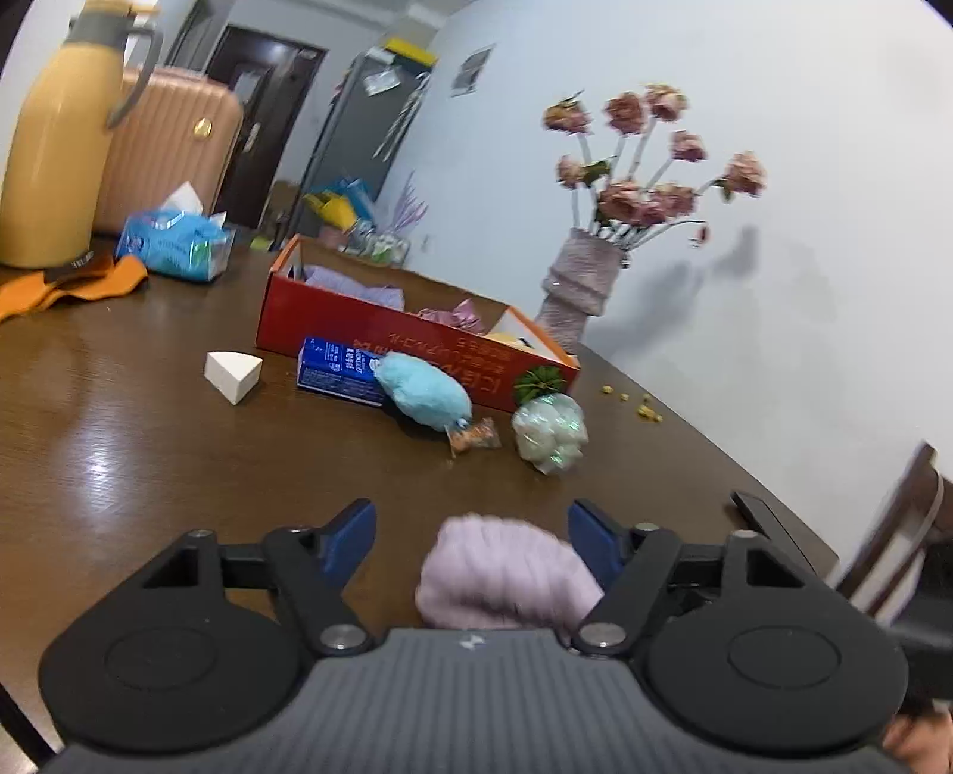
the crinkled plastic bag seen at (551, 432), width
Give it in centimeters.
6.3

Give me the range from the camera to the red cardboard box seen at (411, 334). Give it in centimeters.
39.1

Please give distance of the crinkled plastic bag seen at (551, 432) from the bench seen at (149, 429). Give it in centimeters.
29.7

